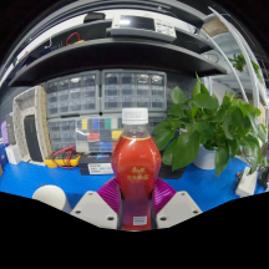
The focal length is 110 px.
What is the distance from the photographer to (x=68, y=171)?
350 mm

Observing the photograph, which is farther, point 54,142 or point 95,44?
point 54,142

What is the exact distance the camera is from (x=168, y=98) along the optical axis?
580mm

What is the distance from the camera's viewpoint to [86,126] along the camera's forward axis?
15.16 inches

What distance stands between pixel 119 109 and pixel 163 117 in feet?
0.656

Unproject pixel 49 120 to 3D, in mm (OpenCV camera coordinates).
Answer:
(-405, -66, 392)

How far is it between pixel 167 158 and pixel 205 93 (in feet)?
0.697

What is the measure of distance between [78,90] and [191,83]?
2.196 feet

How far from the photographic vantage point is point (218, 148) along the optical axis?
7.91 inches

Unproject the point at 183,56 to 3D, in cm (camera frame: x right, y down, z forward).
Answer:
(19.5, -30.8, 31.3)

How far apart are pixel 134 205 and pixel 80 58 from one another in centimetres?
50.6

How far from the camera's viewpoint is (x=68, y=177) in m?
0.315

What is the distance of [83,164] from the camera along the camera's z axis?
12.98 inches

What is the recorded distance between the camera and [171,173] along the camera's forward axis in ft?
1.036

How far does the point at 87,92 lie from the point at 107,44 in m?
0.216

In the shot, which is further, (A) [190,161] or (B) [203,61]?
(B) [203,61]

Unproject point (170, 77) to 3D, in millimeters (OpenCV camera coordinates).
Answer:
(217, -346, 576)

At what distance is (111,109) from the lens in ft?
1.394

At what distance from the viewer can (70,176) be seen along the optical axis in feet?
1.058

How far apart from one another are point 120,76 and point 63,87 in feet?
0.857

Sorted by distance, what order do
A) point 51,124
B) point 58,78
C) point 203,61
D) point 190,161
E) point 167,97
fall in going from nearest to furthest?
point 190,161 < point 203,61 < point 58,78 < point 51,124 < point 167,97

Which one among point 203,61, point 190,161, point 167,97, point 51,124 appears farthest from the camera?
point 167,97

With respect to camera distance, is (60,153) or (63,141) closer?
(60,153)
